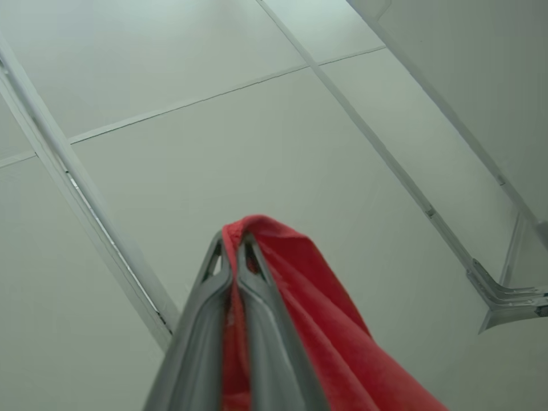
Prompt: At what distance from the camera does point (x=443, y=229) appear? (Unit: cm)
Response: Point (x=443, y=229) sits about 110.6 cm away.

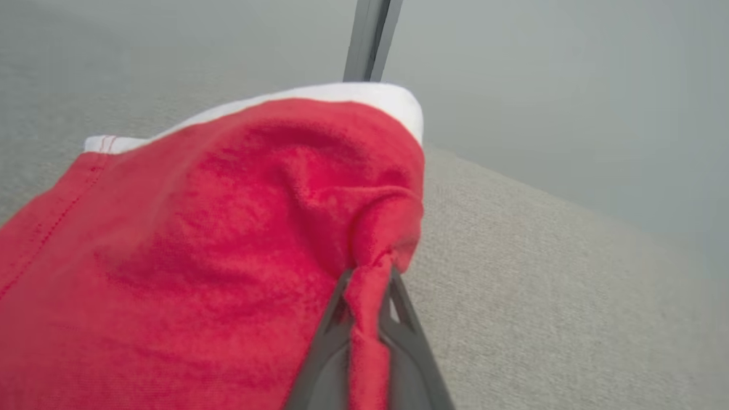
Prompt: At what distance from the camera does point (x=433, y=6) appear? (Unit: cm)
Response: Point (x=433, y=6) sits about 54.8 cm away.

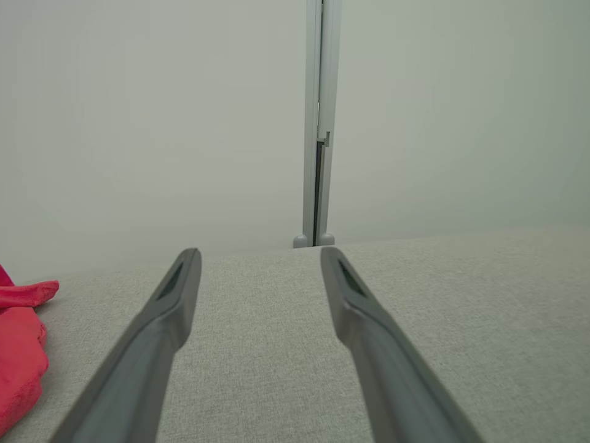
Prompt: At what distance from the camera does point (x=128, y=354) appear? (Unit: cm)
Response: Point (x=128, y=354) sits about 6.2 cm away.

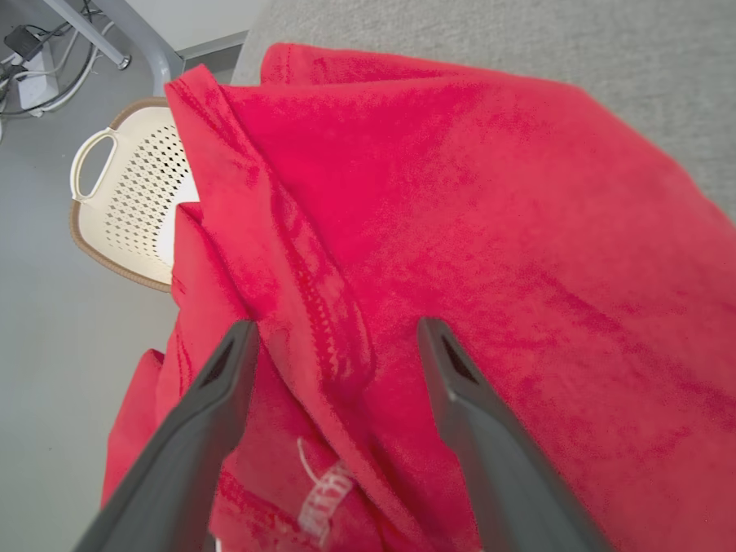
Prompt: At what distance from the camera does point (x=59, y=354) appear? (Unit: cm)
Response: Point (x=59, y=354) sits about 71.1 cm away.

